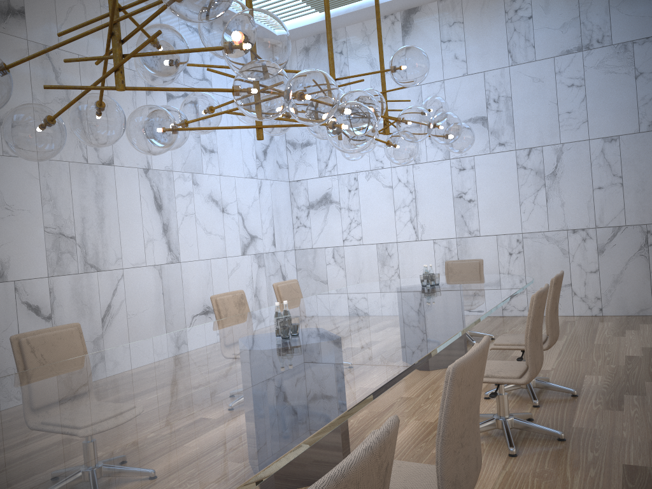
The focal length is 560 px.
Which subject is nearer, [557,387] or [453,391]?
[453,391]

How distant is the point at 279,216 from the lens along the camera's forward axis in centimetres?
999

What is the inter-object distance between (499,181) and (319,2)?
3939mm

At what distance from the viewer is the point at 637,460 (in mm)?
3261

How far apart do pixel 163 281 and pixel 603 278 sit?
239 inches

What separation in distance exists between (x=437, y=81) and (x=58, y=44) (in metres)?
7.36

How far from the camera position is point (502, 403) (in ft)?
12.4

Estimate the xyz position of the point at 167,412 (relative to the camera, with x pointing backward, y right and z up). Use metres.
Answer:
(-2.07, -0.58, -0.62)

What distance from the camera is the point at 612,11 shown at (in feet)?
25.5

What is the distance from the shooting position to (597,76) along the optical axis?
7881 mm

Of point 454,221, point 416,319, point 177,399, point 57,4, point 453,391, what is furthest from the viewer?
point 454,221

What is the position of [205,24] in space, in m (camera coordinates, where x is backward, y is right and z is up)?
(-2.66, -0.57, 1.03)

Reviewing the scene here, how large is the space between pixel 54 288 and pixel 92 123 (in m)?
3.75

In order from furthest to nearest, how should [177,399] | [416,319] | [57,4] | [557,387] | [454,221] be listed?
[454,221] → [57,4] → [557,387] → [416,319] → [177,399]

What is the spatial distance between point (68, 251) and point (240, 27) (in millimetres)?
4799

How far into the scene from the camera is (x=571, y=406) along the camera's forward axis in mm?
4275

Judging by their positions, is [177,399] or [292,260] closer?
[177,399]

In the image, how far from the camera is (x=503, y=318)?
27.9 feet

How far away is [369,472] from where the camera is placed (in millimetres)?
1161

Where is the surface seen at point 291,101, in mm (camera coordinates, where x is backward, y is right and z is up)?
(-2816, -173, 713)

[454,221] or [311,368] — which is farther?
[454,221]

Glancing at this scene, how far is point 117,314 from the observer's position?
6.72 m

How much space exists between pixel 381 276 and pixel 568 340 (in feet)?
11.8
